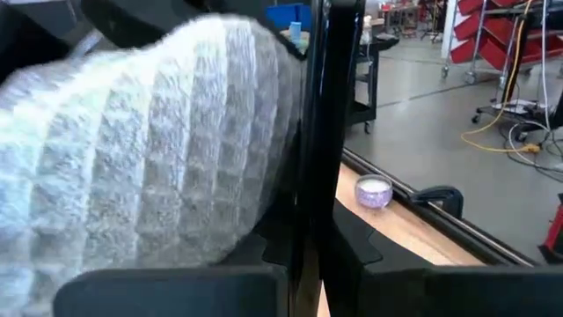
Prompt: For my depth test, please say which of point [360, 92] and point [397, 22] is the farther object.
Response: point [397, 22]

Prompt: Any idea how far point [536, 118] is from point [548, 195]?
Response: 0.90 m

Prompt: Pick the nearer of point [536, 118] and point [419, 45].
Response: point [536, 118]

Prompt: Point [386, 105] or point [493, 214], which one's closer?
Response: point [493, 214]

Prompt: depth of point [548, 195]
Response: 1.63 m

Prompt: Quick check: how far is point [397, 22] from point [419, 45]?
Response: 0.59 m

